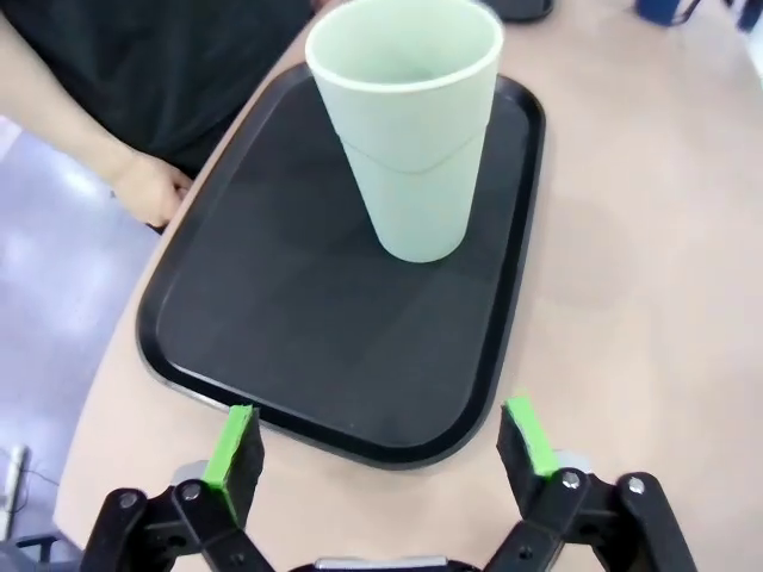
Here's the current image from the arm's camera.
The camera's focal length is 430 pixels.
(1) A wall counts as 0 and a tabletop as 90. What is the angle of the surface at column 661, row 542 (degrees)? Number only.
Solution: 38
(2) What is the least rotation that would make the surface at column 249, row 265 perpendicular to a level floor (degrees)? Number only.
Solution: 89
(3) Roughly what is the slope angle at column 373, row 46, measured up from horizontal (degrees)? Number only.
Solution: 89
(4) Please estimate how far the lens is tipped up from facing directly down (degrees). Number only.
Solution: 26
